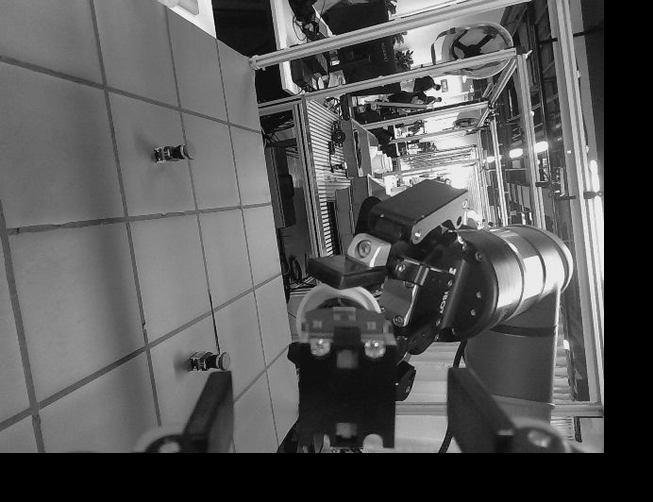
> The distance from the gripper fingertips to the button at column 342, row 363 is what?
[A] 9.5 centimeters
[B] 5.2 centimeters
[B]
